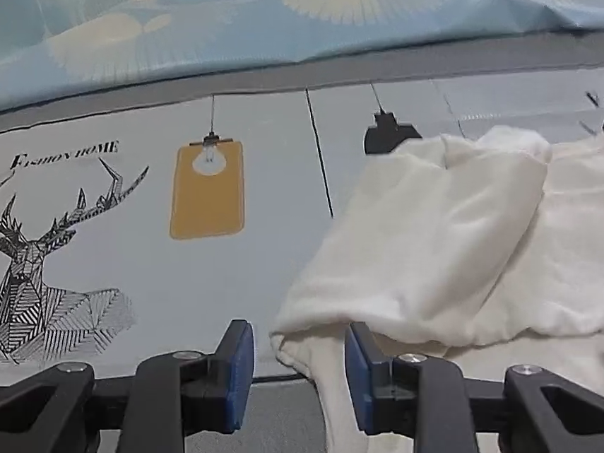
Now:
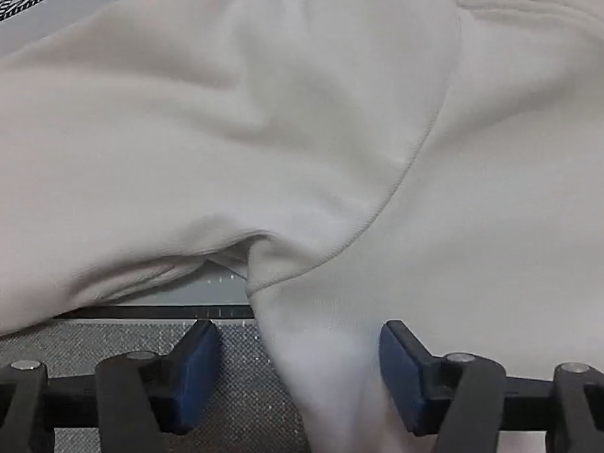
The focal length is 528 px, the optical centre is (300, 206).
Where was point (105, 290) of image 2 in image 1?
hidden
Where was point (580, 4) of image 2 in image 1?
[433, 194]
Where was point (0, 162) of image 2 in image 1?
[91, 310]
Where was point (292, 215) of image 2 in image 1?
[265, 333]
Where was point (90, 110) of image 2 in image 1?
[147, 281]
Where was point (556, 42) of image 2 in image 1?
[417, 221]
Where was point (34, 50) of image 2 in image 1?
[106, 244]
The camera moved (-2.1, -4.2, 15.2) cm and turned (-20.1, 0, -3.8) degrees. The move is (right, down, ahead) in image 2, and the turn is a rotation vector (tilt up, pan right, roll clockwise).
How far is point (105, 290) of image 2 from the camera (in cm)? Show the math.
Same point in image 1: hidden, so can't triangulate
Depth ≈ 17.3 cm
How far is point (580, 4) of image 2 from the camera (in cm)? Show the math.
Same point in image 1: (433, 194)
Lens distortion: too large to triangulate
Depth ≈ 19.0 cm
